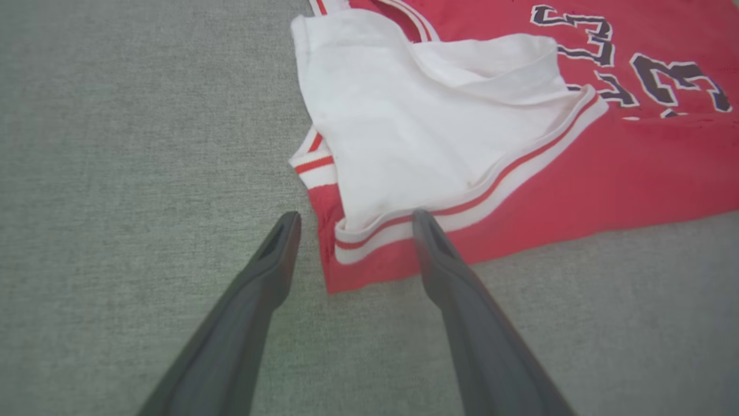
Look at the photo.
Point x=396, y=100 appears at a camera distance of 14 centimeters.
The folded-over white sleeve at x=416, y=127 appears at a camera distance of 14 centimeters.
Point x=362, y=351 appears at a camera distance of 12 centimeters.
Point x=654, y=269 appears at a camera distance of 14 centimeters.
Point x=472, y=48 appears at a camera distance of 16 centimeters.
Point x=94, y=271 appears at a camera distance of 11 centimeters.
